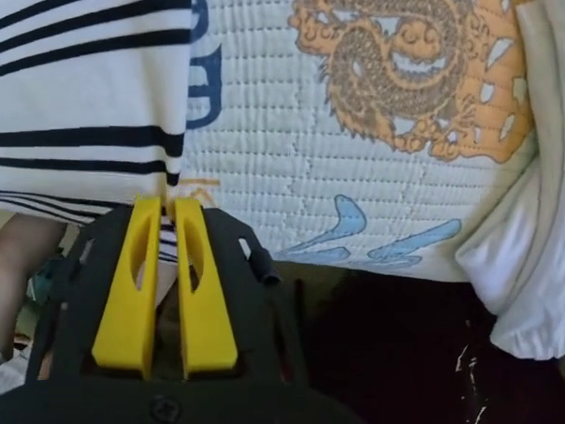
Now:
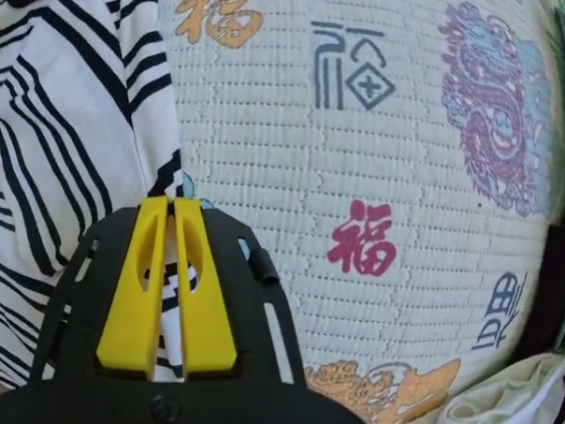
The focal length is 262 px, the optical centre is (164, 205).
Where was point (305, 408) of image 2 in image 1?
on the gripper
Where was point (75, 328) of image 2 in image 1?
on the gripper
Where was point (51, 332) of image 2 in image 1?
on the gripper
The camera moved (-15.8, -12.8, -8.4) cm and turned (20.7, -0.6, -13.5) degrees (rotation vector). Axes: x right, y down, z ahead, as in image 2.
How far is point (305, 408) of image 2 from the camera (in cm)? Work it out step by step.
Same point in image 1: it moves with the camera, so can't triangulate
Estimated depth ≈ 4.2 cm
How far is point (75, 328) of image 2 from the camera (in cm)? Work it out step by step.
Same point in image 1: it moves with the camera, so can't triangulate
Estimated depth ≈ 6.5 cm
